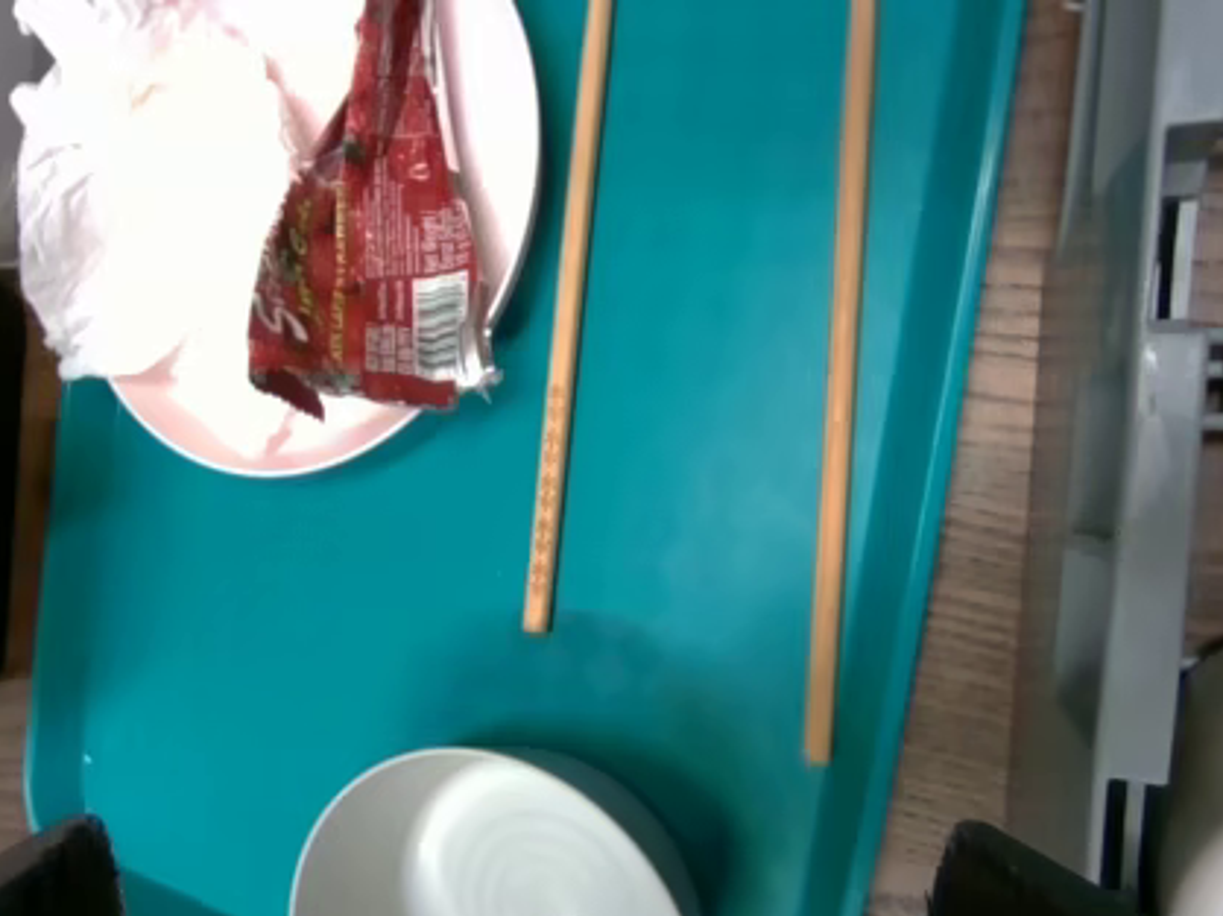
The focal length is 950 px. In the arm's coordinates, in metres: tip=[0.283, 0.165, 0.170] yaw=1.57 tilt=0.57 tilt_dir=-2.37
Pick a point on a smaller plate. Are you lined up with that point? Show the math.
Smaller plate: at (273, 443)
Going straight down, the gripper lands at: (787, 635)
Offset right in the picture: about -0.166 m
Offset up in the picture: about 0.053 m
Picture right, in the arm's axes = (cos(yaw), sin(yaw)) = (cos(1.57), sin(1.57)) = (0.001, 1.000)
Picture up, in the arm's axes = (-sin(yaw), cos(yaw)) = (-1.000, 0.001)
Move = offset right * picture right + offset up * picture up = -0.166 * (0.001, 1.000) + 0.053 * (-1.000, 0.001) = (-0.053, -0.166) m
New position = tip + move = (0.283, 0.165) + (-0.053, -0.166) = (0.230, -0.001) m
Distance to move = sqrt((-0.053)^2 + (-0.166)^2) = 0.174 m
Lined up (within 0.02 m)? 0.174 >= 0.02, so no
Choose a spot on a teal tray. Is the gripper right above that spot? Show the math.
Teal tray: at (285, 642)
Going straight down, the gripper lands at: (787, 635)
Offset right in the picture: about -0.168 m
Offset up in the picture: about -0.015 m
Picture right, in the arm's axes = (cos(yaw), sin(yaw)) = (cos(1.57), sin(1.57)) = (0.001, 1.000)
Picture up, in the arm's axes = (-sin(yaw), cos(yaw)) = (-1.000, 0.001)
Move = offset right * picture right + offset up * picture up = -0.168 * (0.001, 1.000) + (-0.015) * (-1.000, 0.001) = (0.015, -0.168) m
New position = tip + move = (0.283, 0.165) + (0.015, -0.168) = (0.298, -0.003) m
Distance to move = sqrt(0.015^2 + (-0.168)^2) = 0.169 m
Lined up (within 0.02 m)? 0.169 >= 0.02, so no
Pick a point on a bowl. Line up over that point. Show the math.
Bowl: at (493, 905)
Going straight down, the gripper lands at: (787, 635)
Offset right in the picture: about -0.086 m
Offset up in the picture: about -0.089 m
Picture right, in the arm's axes = (cos(yaw), sin(yaw)) = (cos(1.57), sin(1.57)) = (0.001, 1.000)
Picture up, in the arm's axes = (-sin(yaw), cos(yaw)) = (-1.000, 0.001)
Move = offset right * picture right + offset up * picture up = -0.086 * (0.001, 1.000) + (-0.089) * (-1.000, 0.001) = (0.089, -0.086) m
New position = tip + move = (0.283, 0.165) + (0.089, -0.086) = (0.372, 0.079) m
Distance to move = sqrt(0.089^2 + (-0.086)^2) = 0.124 m
Lined up already (within 0.02 m)? 0.124 >= 0.02, so no
